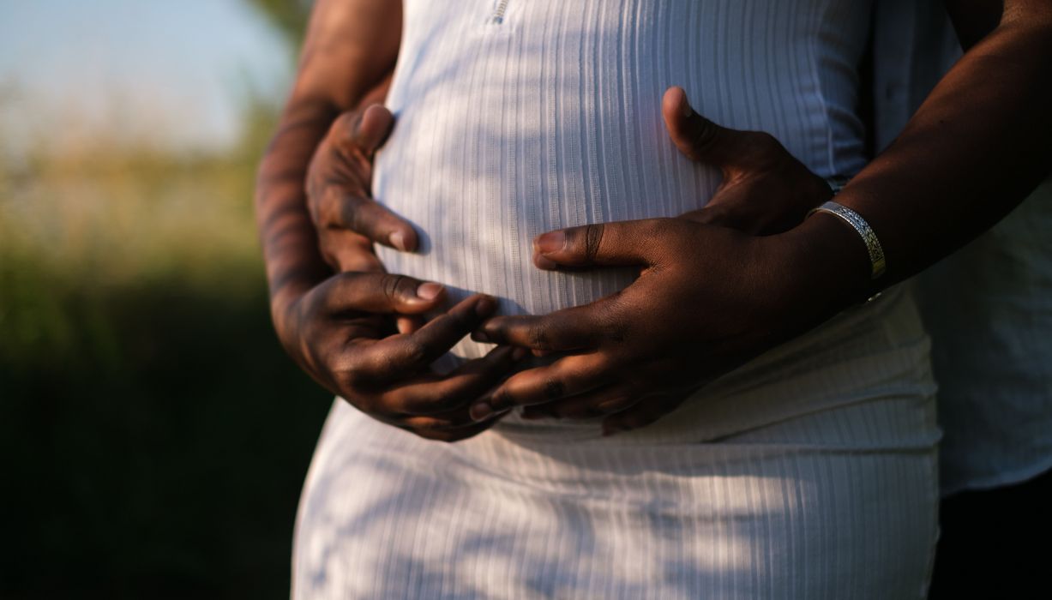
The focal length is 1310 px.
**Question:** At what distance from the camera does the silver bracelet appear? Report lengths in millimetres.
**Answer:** I'd say 642 mm.

